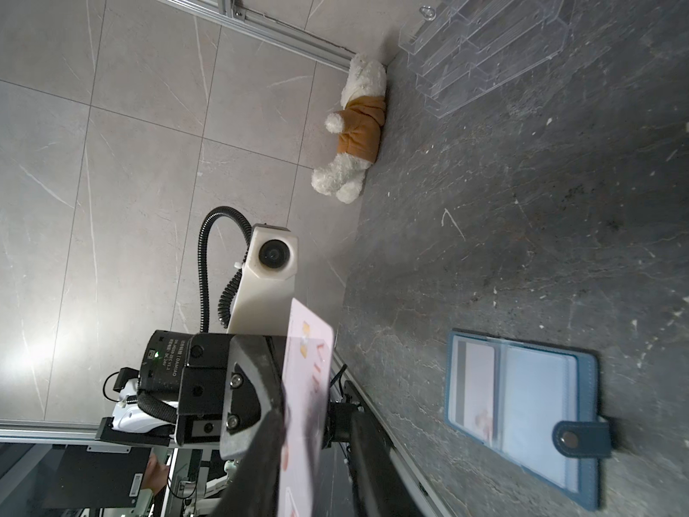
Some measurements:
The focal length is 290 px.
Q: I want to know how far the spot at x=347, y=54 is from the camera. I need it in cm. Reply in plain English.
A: From the viewpoint of this photo, the spot at x=347, y=54 is 78 centimetres away.
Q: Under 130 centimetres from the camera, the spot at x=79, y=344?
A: Yep.
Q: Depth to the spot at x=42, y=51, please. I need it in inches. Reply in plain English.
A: The camera is separated from the spot at x=42, y=51 by 23 inches.
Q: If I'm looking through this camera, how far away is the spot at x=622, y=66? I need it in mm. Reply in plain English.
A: From the lens, the spot at x=622, y=66 is about 265 millimetres away.
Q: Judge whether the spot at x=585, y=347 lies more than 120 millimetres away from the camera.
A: Yep.
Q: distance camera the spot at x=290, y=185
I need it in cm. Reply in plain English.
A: The estimated depth of the spot at x=290, y=185 from the camera is 79 centimetres.
